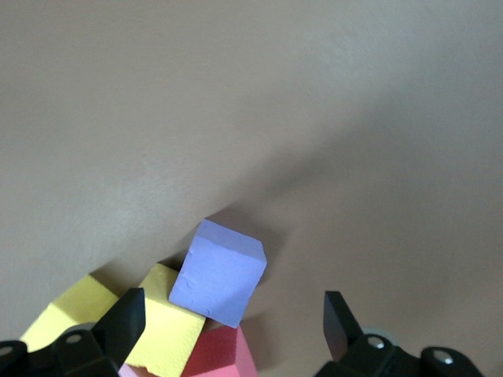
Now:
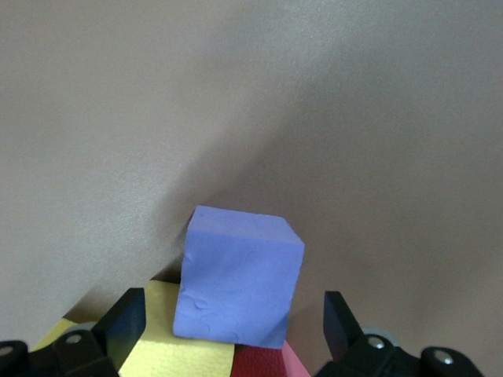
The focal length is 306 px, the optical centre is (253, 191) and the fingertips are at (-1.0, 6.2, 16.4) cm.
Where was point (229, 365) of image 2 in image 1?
[199, 330]
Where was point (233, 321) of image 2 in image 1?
[208, 301]
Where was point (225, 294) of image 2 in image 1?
[208, 282]
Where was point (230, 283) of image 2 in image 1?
[213, 275]
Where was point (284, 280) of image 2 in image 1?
[248, 283]
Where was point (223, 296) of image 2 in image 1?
[206, 283]
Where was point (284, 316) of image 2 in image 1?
[243, 306]
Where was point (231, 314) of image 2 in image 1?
[208, 296]
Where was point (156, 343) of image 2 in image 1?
[156, 303]
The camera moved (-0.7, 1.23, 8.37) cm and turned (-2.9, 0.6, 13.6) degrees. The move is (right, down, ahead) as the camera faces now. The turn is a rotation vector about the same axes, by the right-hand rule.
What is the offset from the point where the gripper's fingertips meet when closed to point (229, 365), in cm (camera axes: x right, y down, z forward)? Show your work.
In image 1: (199, 330)
Lens distortion: small
Corrected for the turn = (199, 330) rotated by (2.9, -0.6, -13.6) degrees = (229, 321)
Disparity in y = 321 - 365 = -44 px
Pixels from centre = 321 - 191 = 130 px
Depth = (focal length × move down - pixels from centre × move ahead) / disparity = (306 × 1.23 - 130 × 8.37) / (-44) = (376.38 - 1088.1) / (-44) = -711.72 / (-44) = 16.2 cm
Right of the camera = (x - centre x) × depth / focal length = (229 - 253) × 16.2 / 306 = -1.3 cm
Down from the camera = (y - centre y) × depth / focal length = (365 - 191) × 16.2 / 306 = 9.2 cm
Offset = (right, down, depth) - fingertips = (-1.3, 9.2, 16.2) - (-1.0, 6.2, 16.4) = (-0.3, 3.0, -0.2) cm
If I closed now, would that point be between the fingertips? no
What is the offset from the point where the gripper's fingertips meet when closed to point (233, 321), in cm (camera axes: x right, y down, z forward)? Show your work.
In image 1: (208, 301)
Lens distortion: small
Corrected for the turn = (208, 301) rotated by (2.9, -0.6, -13.6) degrees = (230, 292)
Disparity in y = 292 - 321 = -29 px
Pixels from centre = 292 - 191 = 101 px
Depth = (focal length × move down - pixels from centre × move ahead) / disparity = (306 × 1.23 - 101 × 8.37) / (-29) = (376.38 - 845.37) / (-29) = -468.99 / (-29) = 16.2 cm
Right of the camera = (x - centre x) × depth / focal length = (233 - 253) × 16.2 / 306 = -1.1 cm
Down from the camera = (y - centre y) × depth / focal length = (321 - 191) × 16.2 / 306 = 6.9 cm
Offset = (right, down, depth) - fingertips = (-1.1, 6.9, 16.2) - (-1.0, 6.2, 16.4) = (-0.1, 0.7, -0.2) cm
If I closed now, would that point be between the fingertips? yes
